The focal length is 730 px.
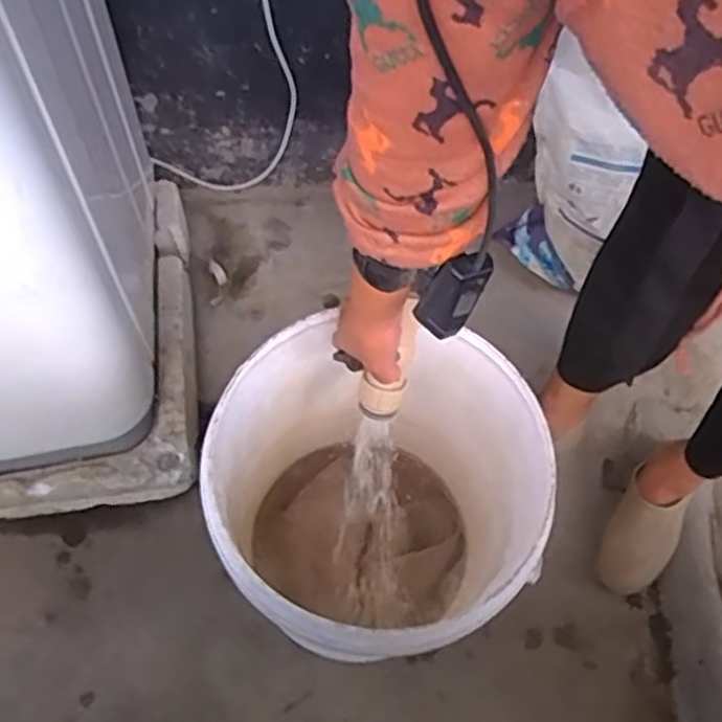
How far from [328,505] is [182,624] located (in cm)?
24.3

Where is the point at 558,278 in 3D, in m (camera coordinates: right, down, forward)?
(0.289, -0.120, 1.068)

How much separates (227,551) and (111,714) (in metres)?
0.457

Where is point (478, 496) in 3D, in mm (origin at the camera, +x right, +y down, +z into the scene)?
(144, 165, 890)

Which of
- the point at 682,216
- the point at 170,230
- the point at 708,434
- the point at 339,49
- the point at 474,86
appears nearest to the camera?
the point at 474,86

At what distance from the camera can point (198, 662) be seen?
92.1 centimetres

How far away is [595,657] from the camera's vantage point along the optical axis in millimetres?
930

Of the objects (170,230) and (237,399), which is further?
(170,230)

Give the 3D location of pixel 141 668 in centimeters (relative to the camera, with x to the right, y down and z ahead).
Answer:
(-27.6, 38.7, 91.9)

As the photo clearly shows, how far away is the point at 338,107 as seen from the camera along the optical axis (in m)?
1.100

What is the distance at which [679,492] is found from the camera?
93.9 centimetres

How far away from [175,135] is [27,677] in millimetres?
767

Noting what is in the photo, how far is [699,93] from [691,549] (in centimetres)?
88.8

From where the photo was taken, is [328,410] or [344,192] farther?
[328,410]

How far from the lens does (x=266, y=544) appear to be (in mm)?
910

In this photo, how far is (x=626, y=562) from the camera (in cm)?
93.5

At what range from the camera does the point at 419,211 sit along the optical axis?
44.0 centimetres

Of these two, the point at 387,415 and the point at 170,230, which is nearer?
the point at 387,415

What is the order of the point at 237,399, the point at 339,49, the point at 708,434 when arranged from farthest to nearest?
the point at 339,49, the point at 708,434, the point at 237,399

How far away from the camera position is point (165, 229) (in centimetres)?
110.2

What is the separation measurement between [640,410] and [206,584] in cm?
66.4

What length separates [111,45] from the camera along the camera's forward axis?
84.4 centimetres

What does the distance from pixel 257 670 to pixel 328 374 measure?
1.307 feet
